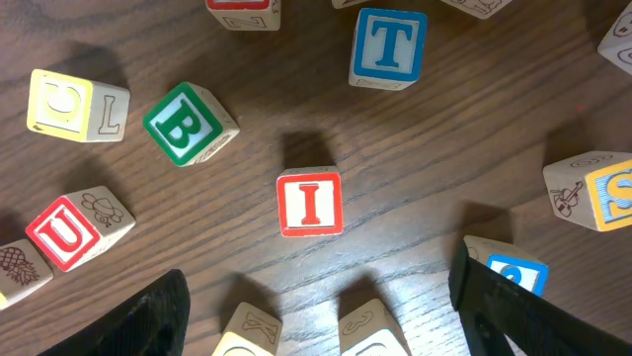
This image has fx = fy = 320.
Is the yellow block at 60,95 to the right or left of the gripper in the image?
Left
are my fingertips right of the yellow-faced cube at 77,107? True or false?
True
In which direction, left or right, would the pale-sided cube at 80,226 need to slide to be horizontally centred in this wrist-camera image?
Right
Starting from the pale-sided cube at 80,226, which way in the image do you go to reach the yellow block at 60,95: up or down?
Up
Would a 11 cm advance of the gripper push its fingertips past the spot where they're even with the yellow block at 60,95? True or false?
True
